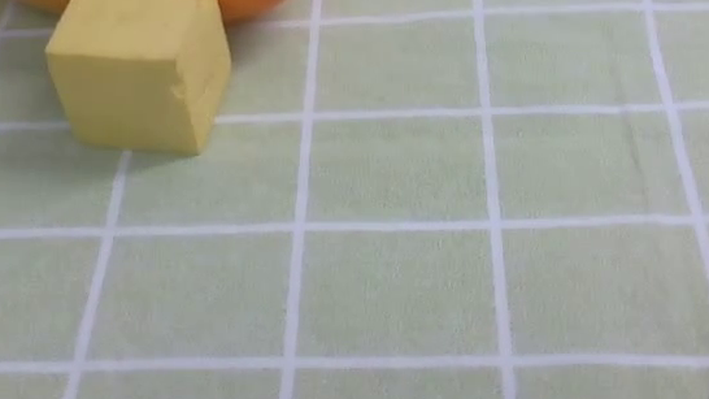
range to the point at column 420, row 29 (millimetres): 338
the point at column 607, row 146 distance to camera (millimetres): 298
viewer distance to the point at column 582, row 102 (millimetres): 310
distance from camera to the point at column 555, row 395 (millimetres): 250
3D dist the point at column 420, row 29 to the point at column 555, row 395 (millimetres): 128
